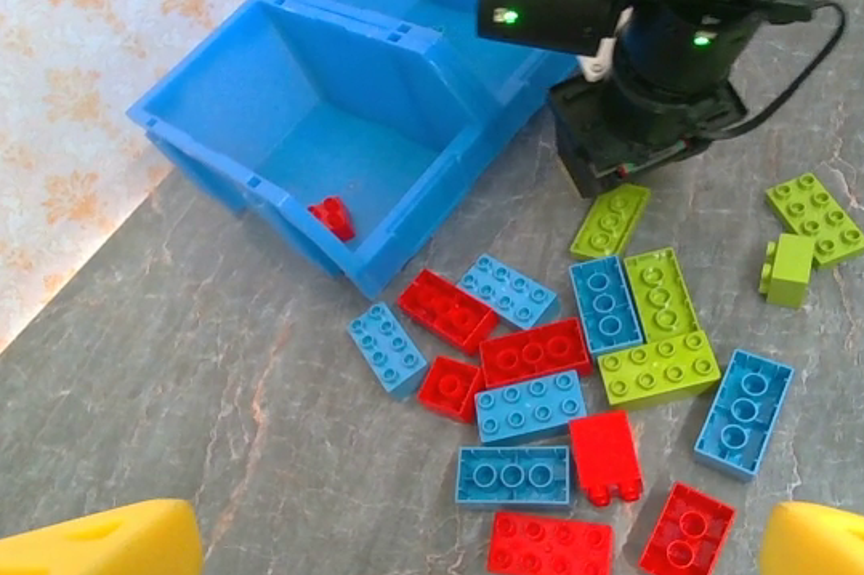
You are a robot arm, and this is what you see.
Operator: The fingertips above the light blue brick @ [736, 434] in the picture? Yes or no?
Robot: No.
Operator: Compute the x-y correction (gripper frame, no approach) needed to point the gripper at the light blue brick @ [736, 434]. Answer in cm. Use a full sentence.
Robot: The alignment correction needed for the light blue brick @ [736, 434] in gripper coordinates is 13.8 centimetres right and 14.0 centimetres down.
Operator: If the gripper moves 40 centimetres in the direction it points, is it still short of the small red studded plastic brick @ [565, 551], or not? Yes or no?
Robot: No
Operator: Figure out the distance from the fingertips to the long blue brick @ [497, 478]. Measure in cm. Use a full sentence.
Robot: Measured from the fingertips, the long blue brick @ [497, 478] is 27.3 centimetres away.
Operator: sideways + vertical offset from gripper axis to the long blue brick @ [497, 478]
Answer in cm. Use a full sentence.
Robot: The in-plane displacement from the gripper axis to the long blue brick @ [497, 478] amounts to 1.1 centimetres right and 17.6 centimetres down.
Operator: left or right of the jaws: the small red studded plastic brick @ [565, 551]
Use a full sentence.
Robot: From the hand's current position, the small red studded plastic brick @ [565, 551] is to the right.
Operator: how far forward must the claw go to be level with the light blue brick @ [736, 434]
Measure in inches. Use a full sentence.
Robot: Depth-wise, along the approach, the light blue brick @ [736, 434] lies in front of the fingers by 8.0 inches.
